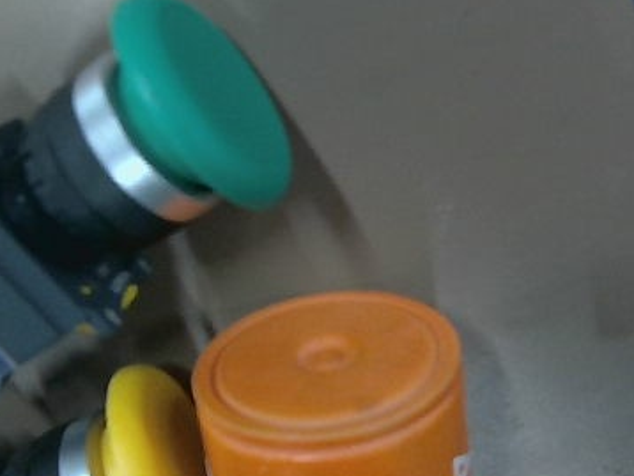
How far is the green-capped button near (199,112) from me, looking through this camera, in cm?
12.1 centimetres
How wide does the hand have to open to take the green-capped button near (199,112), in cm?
3.7 centimetres
